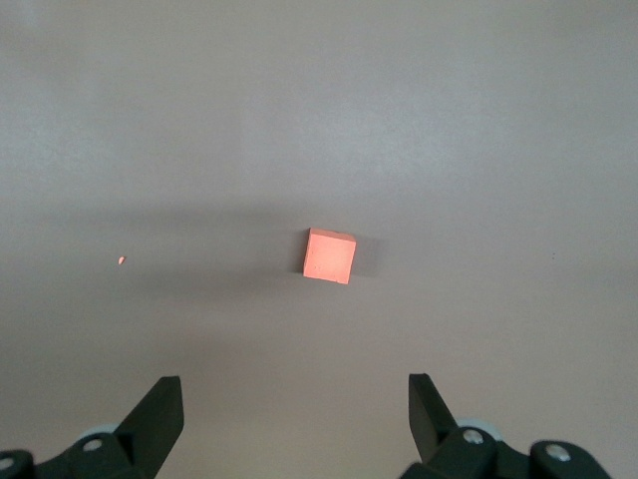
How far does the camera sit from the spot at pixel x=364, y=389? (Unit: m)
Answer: 0.621 meters.
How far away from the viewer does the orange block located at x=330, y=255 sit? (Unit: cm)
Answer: 52.7 centimeters.
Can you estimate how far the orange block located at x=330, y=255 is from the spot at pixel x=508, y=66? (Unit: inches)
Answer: 14.4 inches.
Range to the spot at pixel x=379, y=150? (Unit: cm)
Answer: 55.6 centimeters.
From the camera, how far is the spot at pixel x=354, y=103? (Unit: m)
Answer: 0.545 meters.
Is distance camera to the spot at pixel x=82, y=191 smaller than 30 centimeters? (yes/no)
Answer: No.
